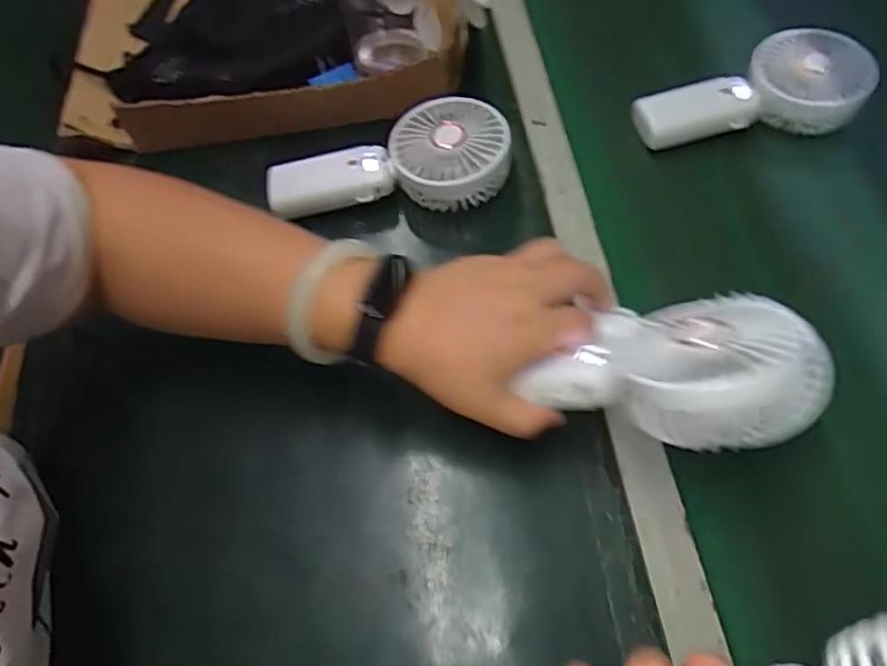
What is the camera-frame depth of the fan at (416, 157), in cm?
49.3
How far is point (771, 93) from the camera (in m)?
0.511
